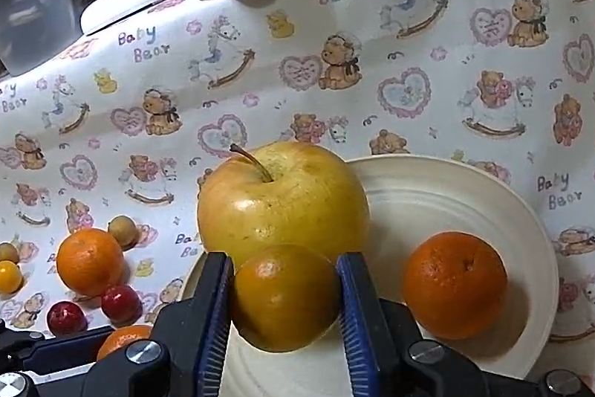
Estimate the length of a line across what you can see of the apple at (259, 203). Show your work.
Physical size ≈ 8.4 cm
Edge pixels: (198, 207), (366, 198)
Size in pixels = √((366 - 198)² + (207 - 198)²) = 168 px
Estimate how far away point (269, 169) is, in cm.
23.1
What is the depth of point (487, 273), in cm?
17.6
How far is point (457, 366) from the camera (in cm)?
7.0
